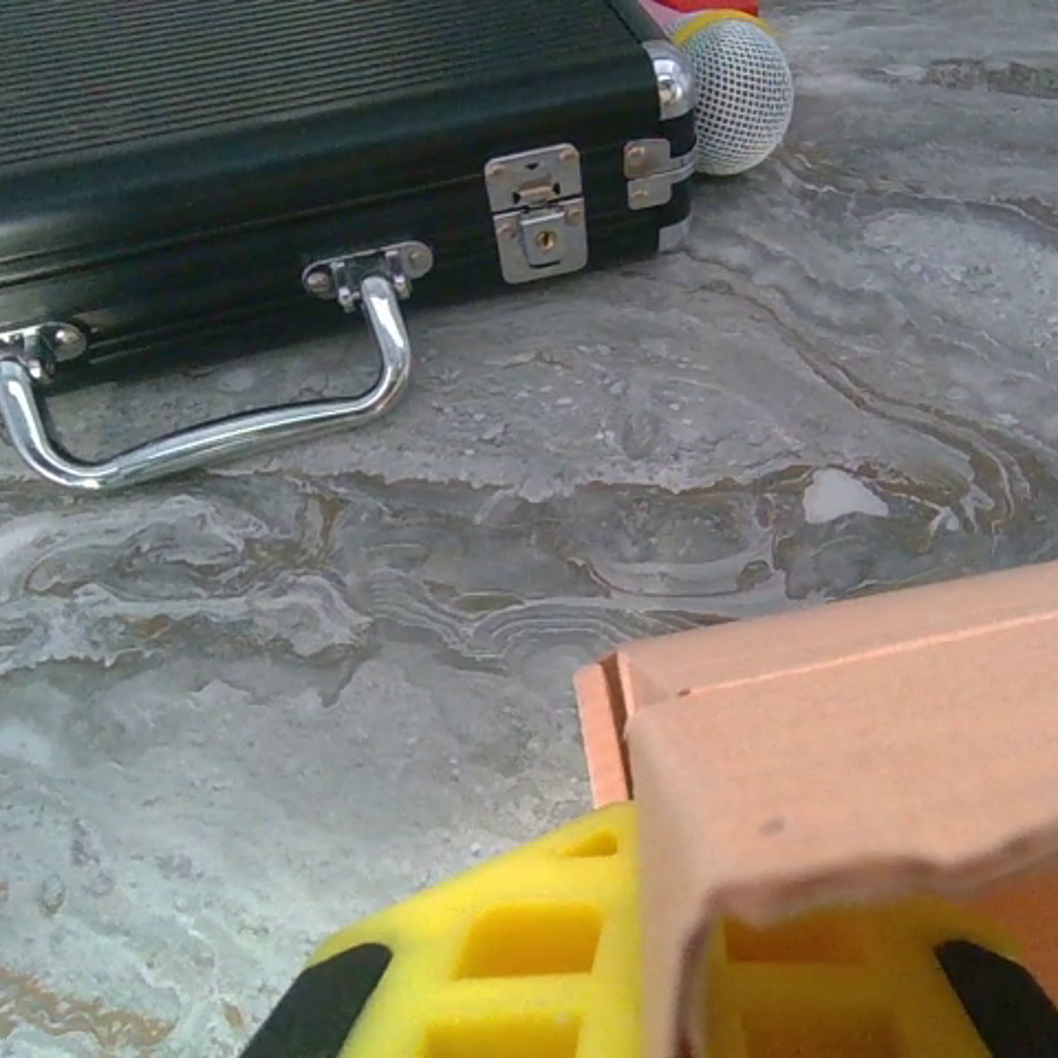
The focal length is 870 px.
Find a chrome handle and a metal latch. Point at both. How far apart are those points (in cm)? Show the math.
Chrome handle: at (241, 435), depth ≈ 23.3 cm
Metal latch: at (534, 186), depth ≈ 24.1 cm
Gap in the image plane ≈ 10.5 cm
Depth gap = 24.1 − 23.3 = 0.8 cm
Total distance = √(gap in the image plane² + depth gap²) = √(10.5² + 0.8²) = 10.5 cm
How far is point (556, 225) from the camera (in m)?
0.247
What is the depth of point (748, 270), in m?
0.284
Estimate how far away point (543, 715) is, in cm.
19.2
